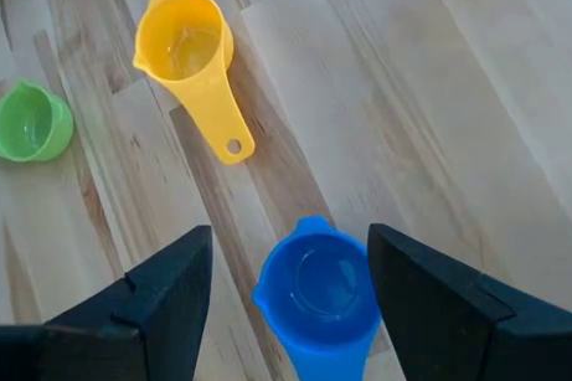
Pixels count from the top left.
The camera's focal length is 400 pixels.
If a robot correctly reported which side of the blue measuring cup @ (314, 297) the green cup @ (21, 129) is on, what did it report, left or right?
Left.
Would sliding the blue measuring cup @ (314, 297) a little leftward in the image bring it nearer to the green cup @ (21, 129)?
Yes.
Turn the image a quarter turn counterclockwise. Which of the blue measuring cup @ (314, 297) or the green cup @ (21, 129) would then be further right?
The blue measuring cup.
